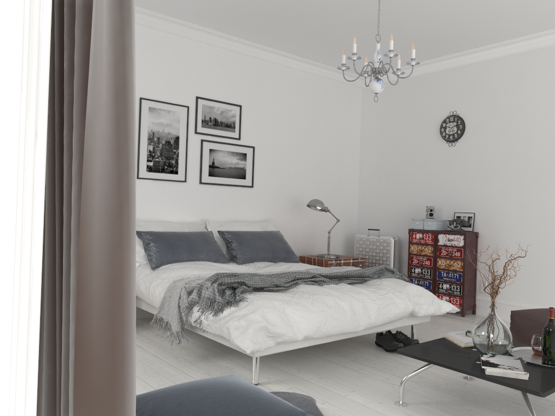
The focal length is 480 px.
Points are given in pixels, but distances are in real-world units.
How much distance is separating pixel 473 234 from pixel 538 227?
2.16ft

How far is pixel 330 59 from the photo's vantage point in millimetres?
6081

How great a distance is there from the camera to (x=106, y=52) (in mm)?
726

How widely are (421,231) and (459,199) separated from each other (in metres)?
0.57

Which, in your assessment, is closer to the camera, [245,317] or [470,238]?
[245,317]

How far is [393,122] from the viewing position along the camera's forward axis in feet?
21.1

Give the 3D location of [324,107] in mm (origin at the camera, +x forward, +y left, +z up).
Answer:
(6421, -626, 1346)

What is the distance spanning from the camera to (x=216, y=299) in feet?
10.3

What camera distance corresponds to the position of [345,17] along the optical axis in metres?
4.75

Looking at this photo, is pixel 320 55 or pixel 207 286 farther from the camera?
pixel 320 55

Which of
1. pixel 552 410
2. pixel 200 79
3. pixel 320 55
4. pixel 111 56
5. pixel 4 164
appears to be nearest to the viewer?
pixel 4 164

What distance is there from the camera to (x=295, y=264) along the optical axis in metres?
4.75

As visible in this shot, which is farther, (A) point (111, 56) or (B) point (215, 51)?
(B) point (215, 51)

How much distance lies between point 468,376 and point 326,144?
150 inches

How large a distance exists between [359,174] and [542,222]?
2.55 m

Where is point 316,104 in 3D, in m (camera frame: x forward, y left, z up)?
(6.32, -0.51, 1.36)

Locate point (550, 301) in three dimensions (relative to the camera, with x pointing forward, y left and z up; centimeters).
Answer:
(487, -276, -95)

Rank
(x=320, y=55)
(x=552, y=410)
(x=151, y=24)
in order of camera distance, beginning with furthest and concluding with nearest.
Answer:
(x=320, y=55)
(x=151, y=24)
(x=552, y=410)

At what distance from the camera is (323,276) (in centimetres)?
391

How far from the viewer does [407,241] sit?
20.4ft

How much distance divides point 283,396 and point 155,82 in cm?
351

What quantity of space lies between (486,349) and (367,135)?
4501 mm

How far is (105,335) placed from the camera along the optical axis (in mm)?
710
